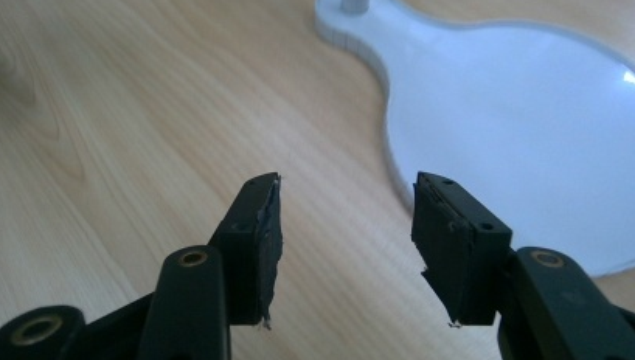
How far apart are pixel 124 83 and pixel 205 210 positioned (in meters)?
0.12

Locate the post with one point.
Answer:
(350,0)

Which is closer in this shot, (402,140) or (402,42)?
(402,140)

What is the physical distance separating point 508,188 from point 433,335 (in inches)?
3.46

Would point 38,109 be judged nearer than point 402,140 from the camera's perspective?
No

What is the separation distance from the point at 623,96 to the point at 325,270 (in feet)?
0.69

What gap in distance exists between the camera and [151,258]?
191mm

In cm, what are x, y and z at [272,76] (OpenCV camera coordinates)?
(-3.2, -7.3, 23.7)

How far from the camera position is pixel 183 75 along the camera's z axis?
24.2 cm

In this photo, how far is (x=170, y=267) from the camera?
0.217 ft

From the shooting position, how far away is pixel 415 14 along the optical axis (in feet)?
0.79

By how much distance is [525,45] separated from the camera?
0.22 metres

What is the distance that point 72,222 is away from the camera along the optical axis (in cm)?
20.2

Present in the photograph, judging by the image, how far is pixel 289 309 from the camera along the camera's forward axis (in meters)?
0.18

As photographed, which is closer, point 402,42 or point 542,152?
point 542,152

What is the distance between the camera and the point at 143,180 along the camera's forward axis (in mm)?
210

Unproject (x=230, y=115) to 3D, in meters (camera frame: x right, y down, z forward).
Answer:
(-0.058, -0.043, 0.226)

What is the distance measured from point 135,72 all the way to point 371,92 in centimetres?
17.1
